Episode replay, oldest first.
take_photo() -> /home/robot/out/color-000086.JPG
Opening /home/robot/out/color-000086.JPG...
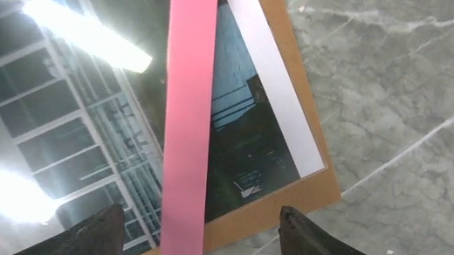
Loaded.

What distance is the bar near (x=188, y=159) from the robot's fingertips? Roughly 29 mm
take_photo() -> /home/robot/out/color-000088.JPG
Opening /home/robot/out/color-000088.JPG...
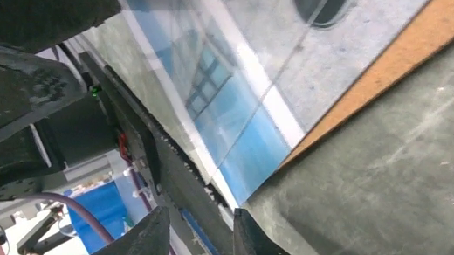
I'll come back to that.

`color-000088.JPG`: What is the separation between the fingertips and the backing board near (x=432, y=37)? Roughly 105 mm
